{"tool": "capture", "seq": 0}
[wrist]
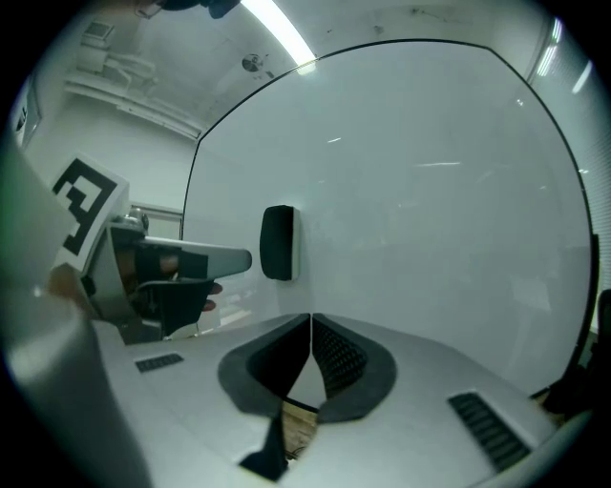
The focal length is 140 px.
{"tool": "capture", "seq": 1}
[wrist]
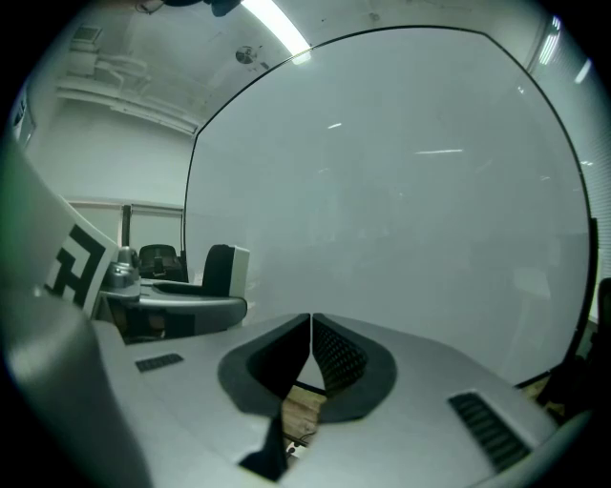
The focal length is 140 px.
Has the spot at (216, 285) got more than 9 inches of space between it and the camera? Nope
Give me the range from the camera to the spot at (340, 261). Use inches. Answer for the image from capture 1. 7.8 inches
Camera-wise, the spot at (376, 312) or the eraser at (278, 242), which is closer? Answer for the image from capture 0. The spot at (376, 312)
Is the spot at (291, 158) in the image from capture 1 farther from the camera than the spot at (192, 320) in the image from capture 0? Yep
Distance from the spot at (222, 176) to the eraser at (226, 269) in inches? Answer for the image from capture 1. 13.2 inches
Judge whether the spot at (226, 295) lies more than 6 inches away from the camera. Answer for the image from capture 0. Yep
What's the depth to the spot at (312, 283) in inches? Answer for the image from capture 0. 8.1 inches
